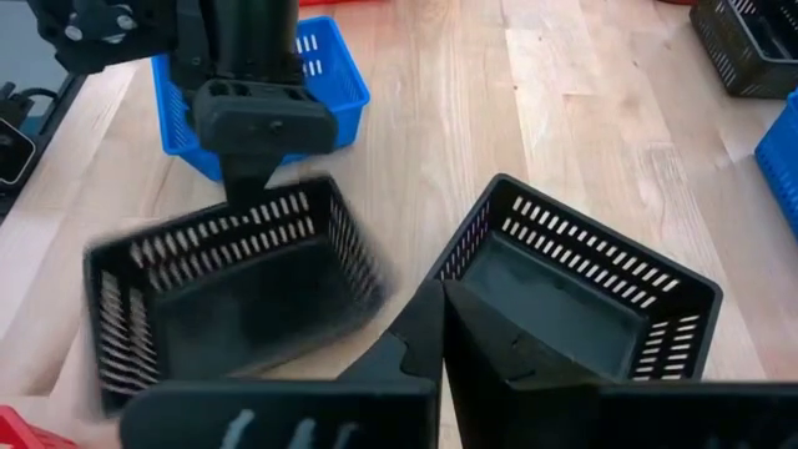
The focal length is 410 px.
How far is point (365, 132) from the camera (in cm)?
36.1
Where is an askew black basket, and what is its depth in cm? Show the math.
Position in the image: (233, 286)
Edges: (205, 210), (253, 368)
Apparent size = sqrt((253 - 205)^2 + (368 - 210)^2) = 165 px
Real size ≈ 10.5 cm
Distance = focal length * real size / apparent size = 410 * 10.5 / 165 = 26.1 cm
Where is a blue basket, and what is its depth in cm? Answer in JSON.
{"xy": [333, 80], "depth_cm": 37.6}
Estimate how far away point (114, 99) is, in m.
0.373
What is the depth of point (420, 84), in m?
0.393
